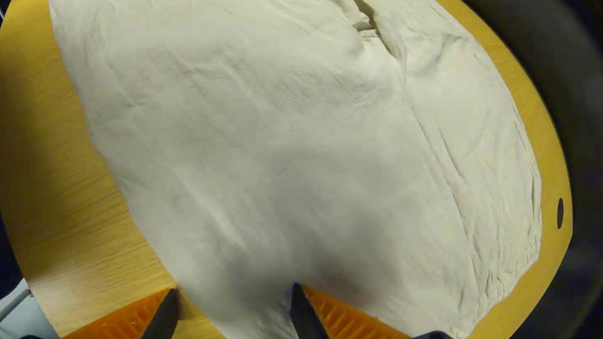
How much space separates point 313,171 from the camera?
171 mm

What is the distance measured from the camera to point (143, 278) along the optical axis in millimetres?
132

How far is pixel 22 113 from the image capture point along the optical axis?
122 mm

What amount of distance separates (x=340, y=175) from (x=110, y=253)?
162mm

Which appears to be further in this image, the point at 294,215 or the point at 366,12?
the point at 366,12

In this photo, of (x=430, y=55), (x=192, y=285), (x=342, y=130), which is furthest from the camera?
(x=430, y=55)

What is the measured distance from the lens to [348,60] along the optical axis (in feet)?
0.653

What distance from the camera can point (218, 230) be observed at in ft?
0.487

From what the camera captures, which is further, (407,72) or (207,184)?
(407,72)

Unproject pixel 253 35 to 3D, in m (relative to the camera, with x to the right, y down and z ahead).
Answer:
(-0.031, -0.121, 0.184)

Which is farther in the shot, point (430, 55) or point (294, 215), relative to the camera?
point (430, 55)

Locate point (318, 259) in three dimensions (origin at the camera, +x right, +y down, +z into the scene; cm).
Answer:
(1.3, 6.4, 16.0)

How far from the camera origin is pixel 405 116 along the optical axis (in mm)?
204

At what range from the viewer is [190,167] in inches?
5.99

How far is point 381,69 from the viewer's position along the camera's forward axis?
0.683 feet

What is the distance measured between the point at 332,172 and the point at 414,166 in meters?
0.072

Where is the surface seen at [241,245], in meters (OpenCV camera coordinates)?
(-0.034, 0.052, 0.150)

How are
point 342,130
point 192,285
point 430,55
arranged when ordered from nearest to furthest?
point 192,285 < point 342,130 < point 430,55

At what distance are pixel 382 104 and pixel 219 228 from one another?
160 mm

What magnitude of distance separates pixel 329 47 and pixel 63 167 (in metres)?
0.231

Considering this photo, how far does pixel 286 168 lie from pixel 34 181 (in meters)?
0.187

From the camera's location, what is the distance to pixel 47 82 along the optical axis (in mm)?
133

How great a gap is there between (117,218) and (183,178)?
0.177 feet
